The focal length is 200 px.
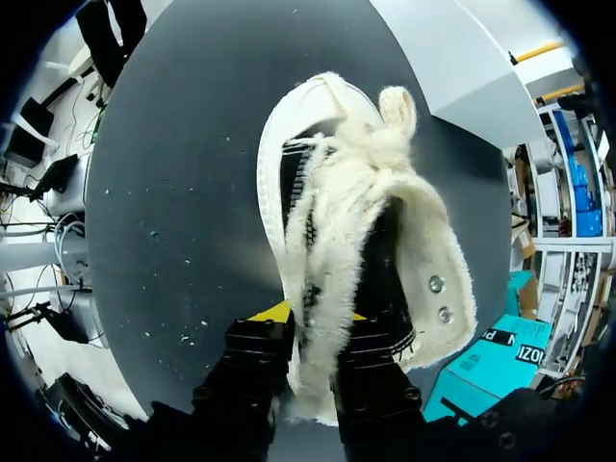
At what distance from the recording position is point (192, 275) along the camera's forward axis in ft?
0.419

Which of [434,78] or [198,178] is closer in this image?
[198,178]

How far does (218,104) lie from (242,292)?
0.151m

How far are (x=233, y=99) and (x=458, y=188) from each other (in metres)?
0.272

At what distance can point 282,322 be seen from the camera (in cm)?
8.4

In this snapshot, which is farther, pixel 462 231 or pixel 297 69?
pixel 462 231

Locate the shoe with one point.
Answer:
(366, 192)

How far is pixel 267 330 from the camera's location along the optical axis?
79 mm

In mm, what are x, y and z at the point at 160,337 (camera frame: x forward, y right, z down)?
(116, -122, 90)

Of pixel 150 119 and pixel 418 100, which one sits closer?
pixel 150 119

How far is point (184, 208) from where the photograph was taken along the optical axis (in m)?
0.127

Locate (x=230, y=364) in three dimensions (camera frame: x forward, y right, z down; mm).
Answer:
(62, -30, 53)

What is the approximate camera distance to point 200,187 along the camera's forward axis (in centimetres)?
13.1

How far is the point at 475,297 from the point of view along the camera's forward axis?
8.81 inches

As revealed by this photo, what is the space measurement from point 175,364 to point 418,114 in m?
0.363

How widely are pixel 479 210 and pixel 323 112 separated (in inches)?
11.06

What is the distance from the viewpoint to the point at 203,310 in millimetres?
129

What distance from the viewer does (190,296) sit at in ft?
0.415
